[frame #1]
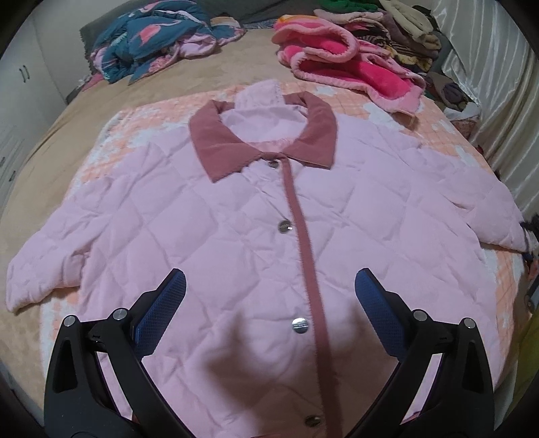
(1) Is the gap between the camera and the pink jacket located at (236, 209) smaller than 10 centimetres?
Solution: No
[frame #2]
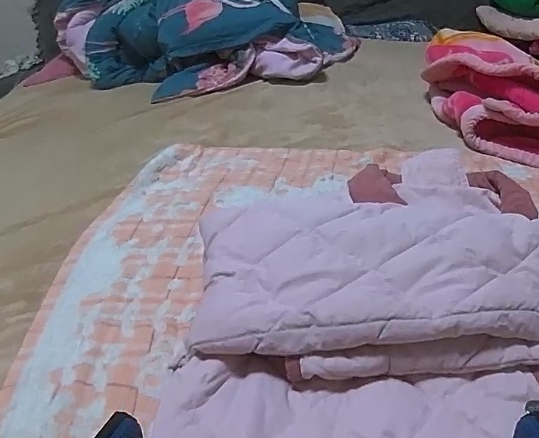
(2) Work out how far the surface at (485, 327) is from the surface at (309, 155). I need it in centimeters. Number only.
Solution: 46.5
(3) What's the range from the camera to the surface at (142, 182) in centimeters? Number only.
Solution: 66.7
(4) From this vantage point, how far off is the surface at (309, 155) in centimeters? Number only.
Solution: 71.2
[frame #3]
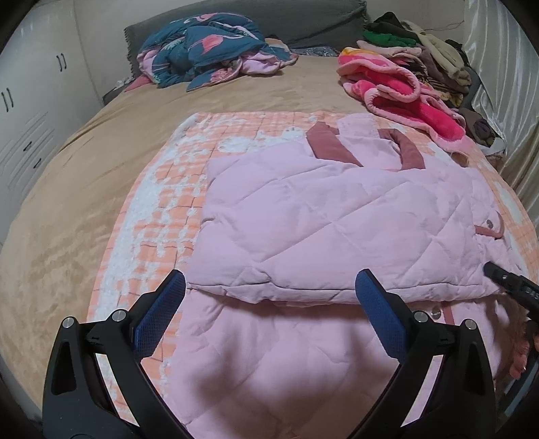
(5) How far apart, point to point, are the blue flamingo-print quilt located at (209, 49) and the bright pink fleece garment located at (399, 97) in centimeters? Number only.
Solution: 81.8
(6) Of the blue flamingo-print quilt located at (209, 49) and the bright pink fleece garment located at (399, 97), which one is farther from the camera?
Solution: blue flamingo-print quilt
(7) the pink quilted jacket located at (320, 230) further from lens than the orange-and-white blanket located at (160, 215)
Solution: No
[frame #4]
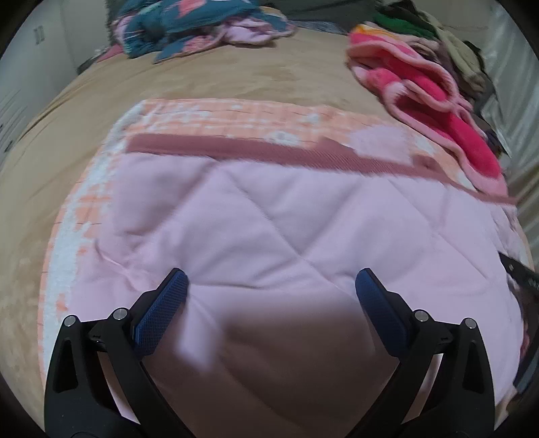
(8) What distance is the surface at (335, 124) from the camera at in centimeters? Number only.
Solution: 29.7
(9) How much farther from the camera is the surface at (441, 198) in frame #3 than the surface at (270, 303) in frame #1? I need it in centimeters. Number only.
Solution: 3.0
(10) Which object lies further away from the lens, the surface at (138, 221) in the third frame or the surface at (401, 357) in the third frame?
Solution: surface at (138, 221) in the third frame
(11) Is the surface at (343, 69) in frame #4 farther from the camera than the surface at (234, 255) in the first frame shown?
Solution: Yes
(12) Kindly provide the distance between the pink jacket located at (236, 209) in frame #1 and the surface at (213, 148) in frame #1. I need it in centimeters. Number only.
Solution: 10.1
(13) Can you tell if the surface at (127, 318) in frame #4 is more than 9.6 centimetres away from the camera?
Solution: No
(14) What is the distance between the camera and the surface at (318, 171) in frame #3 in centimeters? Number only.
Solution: 22.8
